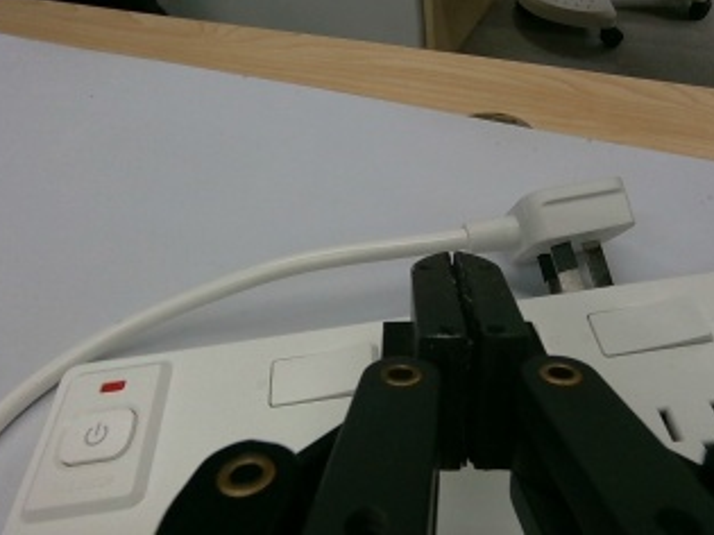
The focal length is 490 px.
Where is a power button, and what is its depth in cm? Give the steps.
Location: (98, 438)
Opposite edges: (62, 443), (133, 431)
Size in the image = √((133 − 62)² + (443 − 431)²) = 72 px
Real size ≈ 1.8 cm
Distance from the camera = focal length × real size ÷ size in the image = 490 × 1.8 ÷ 72 = 12.2 cm
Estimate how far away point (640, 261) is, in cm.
17.8
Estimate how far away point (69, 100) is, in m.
0.296
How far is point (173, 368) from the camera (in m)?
0.137
